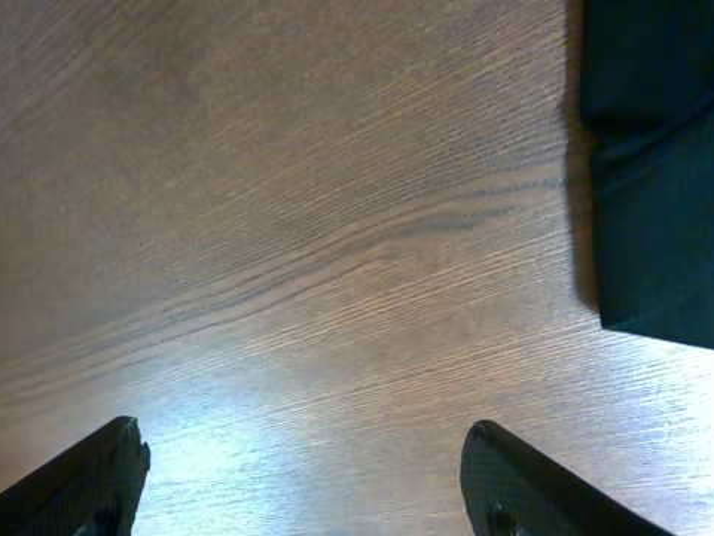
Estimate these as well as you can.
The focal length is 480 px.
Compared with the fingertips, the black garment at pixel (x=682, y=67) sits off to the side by 147 mm to the right.
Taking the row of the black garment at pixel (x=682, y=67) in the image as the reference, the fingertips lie below it.
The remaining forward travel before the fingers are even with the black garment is 130 mm.
